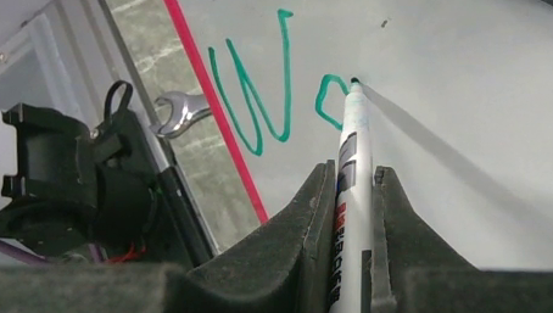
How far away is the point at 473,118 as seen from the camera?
172 millimetres

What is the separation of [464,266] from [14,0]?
652 millimetres

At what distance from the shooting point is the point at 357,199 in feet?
0.394

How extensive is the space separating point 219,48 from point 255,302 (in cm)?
16.7

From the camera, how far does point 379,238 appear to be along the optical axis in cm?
9.4

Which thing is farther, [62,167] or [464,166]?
[62,167]

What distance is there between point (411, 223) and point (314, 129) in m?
0.117

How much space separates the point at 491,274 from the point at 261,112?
190mm

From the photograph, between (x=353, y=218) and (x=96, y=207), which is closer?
(x=353, y=218)

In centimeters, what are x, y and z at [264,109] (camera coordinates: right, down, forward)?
(-0.4, -1.9, 21.9)

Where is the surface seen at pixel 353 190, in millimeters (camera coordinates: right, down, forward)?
(18, 8, 124)

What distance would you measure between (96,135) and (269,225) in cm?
46.2

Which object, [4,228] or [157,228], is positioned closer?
[4,228]

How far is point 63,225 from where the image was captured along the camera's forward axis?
38.4 centimetres

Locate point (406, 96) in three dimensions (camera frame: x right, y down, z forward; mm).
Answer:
(45, -21, 180)

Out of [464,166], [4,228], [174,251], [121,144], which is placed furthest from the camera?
[121,144]

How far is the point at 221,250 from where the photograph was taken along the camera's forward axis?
1.472ft

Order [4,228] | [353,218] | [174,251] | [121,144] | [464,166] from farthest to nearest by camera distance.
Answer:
1. [121,144]
2. [174,251]
3. [4,228]
4. [464,166]
5. [353,218]

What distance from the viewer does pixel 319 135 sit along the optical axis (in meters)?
0.214

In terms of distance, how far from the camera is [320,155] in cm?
22.3

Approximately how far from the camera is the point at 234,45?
203 millimetres

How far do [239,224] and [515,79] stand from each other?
319 millimetres

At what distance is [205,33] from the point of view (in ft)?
0.675
